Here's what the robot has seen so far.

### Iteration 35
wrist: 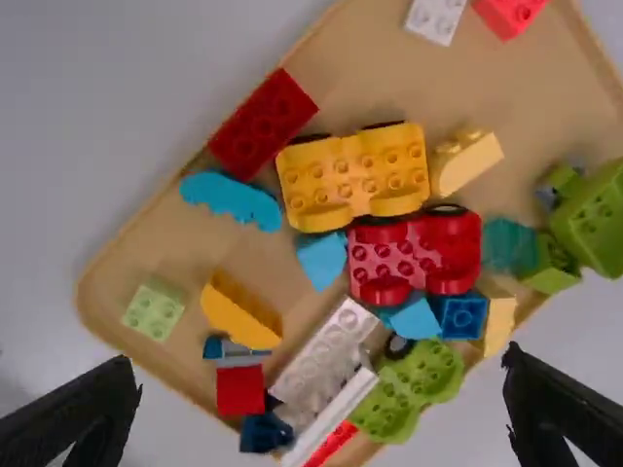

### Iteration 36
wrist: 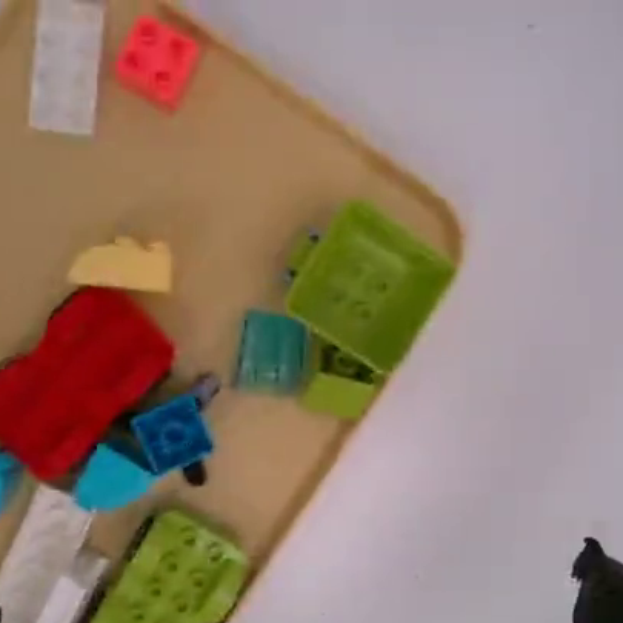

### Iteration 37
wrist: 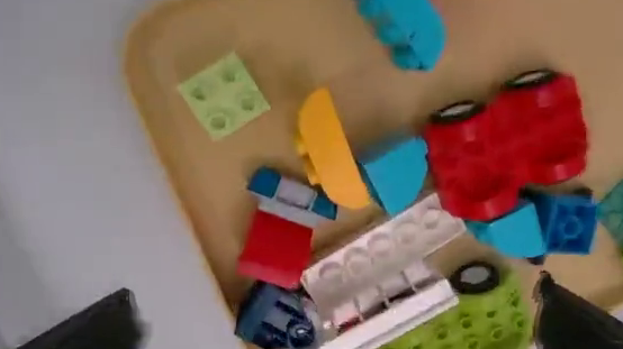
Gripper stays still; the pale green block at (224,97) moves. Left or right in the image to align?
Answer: right
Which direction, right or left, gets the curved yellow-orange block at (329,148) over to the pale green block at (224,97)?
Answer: left
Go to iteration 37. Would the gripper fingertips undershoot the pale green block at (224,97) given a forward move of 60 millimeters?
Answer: yes
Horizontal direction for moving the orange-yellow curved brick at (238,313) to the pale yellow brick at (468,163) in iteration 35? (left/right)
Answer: right
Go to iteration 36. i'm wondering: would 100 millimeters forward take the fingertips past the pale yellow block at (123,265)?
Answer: no
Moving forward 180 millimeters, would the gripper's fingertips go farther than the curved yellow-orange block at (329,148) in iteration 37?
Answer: yes
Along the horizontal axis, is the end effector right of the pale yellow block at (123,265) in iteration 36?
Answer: yes
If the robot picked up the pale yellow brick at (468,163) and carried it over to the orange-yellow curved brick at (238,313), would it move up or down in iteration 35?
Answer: down
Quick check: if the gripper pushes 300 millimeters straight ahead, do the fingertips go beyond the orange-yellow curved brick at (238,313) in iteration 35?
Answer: yes
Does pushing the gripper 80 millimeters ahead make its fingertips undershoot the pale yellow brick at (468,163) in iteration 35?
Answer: yes
